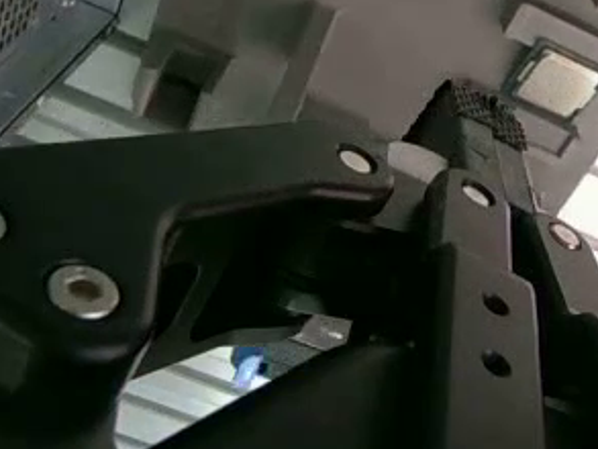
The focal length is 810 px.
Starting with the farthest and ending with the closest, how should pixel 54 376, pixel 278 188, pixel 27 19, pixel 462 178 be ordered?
pixel 27 19, pixel 462 178, pixel 278 188, pixel 54 376

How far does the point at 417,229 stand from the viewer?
116 millimetres

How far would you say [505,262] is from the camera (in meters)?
0.111

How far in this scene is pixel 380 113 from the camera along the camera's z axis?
38.4cm

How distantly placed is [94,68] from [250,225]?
325mm

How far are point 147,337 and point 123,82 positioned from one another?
0.347 metres

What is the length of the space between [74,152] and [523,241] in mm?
70

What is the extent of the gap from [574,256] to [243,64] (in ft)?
0.918

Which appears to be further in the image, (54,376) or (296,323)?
(296,323)

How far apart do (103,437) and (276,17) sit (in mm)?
309

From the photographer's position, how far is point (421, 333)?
9.4 cm

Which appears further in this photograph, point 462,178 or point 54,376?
point 462,178

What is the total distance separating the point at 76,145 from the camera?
0.095m

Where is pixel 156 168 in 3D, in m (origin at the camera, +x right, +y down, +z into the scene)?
(-0.016, -0.007, 0.097)

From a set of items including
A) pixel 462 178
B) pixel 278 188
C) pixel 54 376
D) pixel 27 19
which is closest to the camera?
pixel 54 376

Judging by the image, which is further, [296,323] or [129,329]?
[296,323]

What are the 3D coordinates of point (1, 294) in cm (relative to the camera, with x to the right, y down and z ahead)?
(-2.5, 0.6, 7.3)

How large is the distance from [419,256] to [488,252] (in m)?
0.011

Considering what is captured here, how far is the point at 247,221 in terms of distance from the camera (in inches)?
4.02

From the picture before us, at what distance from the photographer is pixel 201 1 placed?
0.369m

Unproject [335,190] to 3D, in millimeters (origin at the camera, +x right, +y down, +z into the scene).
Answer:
(5, -5, 108)

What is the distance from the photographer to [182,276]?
0.102 meters

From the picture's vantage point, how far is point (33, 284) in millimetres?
76
